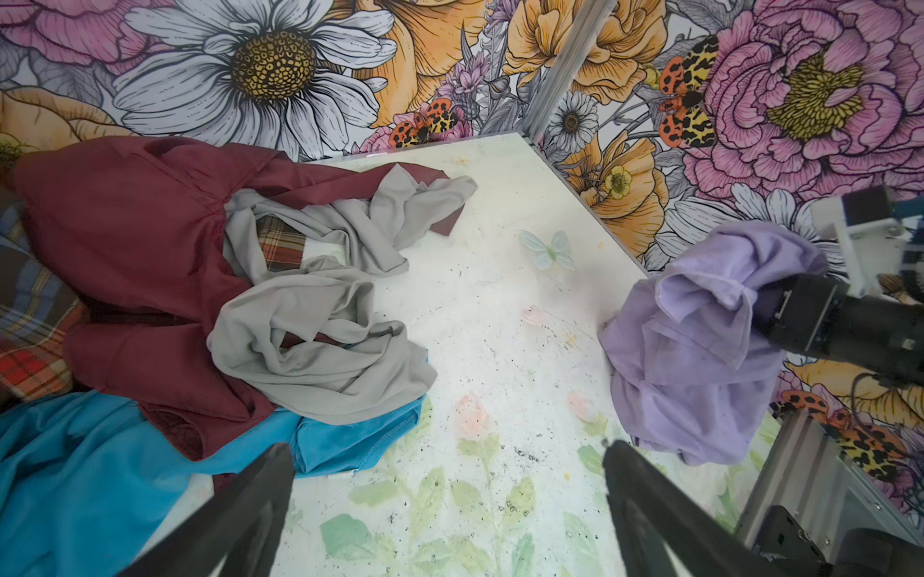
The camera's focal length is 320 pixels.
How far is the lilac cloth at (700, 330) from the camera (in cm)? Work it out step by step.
Real size ~ 28.2 cm
Opposite edges: (650, 448), (747, 221)
Apparent size = sqrt((747 - 650)**2 + (448 - 221)**2) = 247 px
Distance from the camera = focal length * real size / apparent size = 320 * 28.2 / 247 = 36.5 cm
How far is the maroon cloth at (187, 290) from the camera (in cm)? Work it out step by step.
Real size ~ 27.9 cm
Opposite edges: (169, 439), (206, 144)
Apparent size = sqrt((206 - 169)**2 + (439 - 144)**2) = 297 px
Distance from the camera = focal length * real size / apparent size = 320 * 27.9 / 297 = 30.1 cm
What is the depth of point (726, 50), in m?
0.501
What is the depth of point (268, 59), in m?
0.406
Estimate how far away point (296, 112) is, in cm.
47.1
